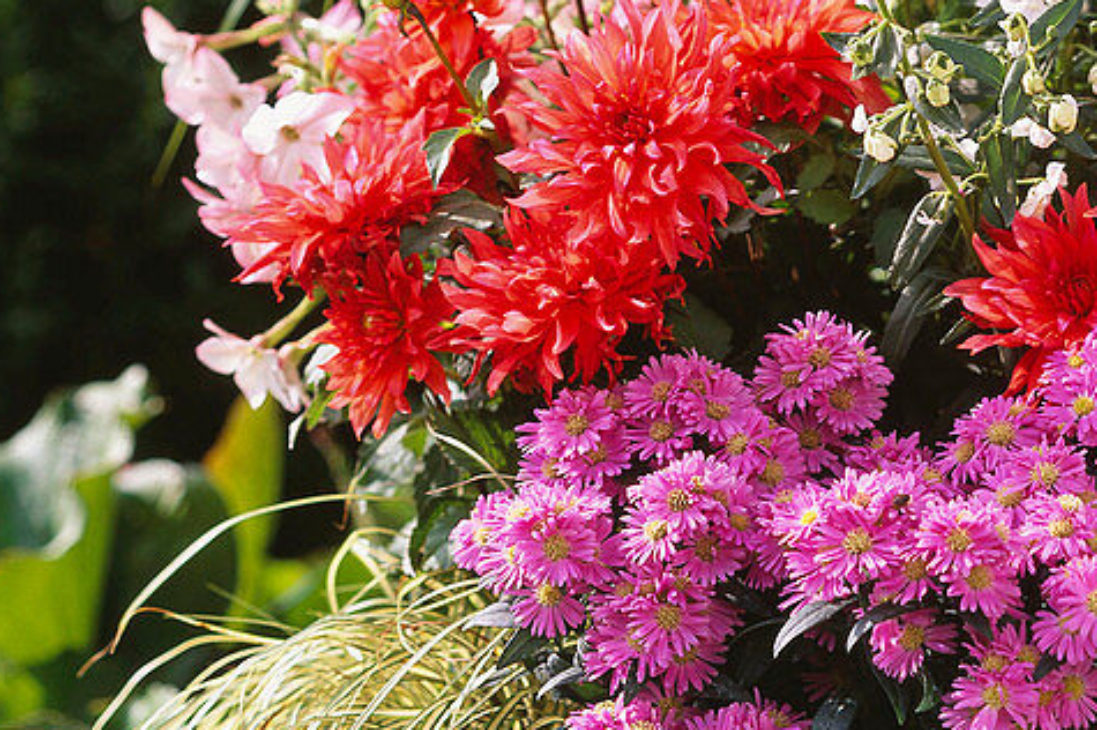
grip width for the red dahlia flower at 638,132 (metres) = 0.079
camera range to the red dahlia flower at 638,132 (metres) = 1.022
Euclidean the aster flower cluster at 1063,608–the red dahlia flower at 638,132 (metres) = 0.203
